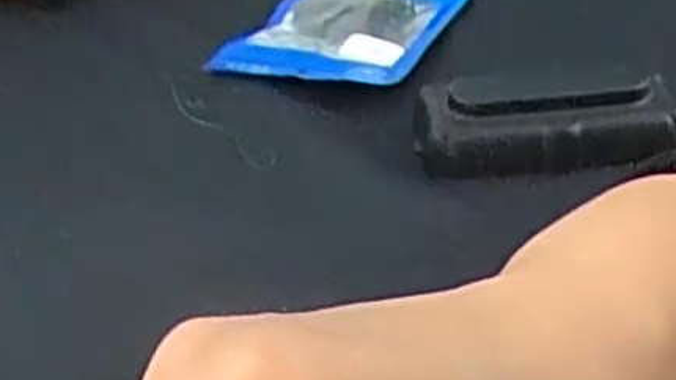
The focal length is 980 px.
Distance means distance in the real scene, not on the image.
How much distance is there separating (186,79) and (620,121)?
204 mm

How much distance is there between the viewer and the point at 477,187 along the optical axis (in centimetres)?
40.8

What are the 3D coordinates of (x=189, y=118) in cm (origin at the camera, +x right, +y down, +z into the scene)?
(-6.9, -3.3, 45.9)

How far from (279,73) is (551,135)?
0.446 feet

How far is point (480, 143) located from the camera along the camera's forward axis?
40.3cm

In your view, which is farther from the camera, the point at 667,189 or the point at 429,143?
the point at 429,143

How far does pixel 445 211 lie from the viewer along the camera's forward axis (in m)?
0.425

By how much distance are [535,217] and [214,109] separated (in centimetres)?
15.6

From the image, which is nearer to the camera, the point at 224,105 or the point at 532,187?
the point at 532,187

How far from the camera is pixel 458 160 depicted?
40.6cm

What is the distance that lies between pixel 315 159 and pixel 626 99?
0.134 m

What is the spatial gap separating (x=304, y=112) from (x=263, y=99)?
2.5 cm

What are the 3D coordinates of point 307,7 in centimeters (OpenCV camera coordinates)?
(-1.7, -10.2, 54.5)

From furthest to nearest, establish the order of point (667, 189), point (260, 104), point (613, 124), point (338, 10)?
point (338, 10) → point (260, 104) → point (613, 124) → point (667, 189)

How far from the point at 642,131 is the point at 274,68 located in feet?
0.572

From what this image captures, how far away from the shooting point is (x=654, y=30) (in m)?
0.707

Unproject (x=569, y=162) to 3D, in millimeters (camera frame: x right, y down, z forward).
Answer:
(96, -11, 403)

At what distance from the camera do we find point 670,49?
763 millimetres

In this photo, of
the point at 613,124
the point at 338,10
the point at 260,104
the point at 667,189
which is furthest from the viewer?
the point at 338,10

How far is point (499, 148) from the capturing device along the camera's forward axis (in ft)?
1.316

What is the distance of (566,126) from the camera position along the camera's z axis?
1.321 ft

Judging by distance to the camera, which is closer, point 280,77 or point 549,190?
point 549,190

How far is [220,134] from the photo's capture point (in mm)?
453
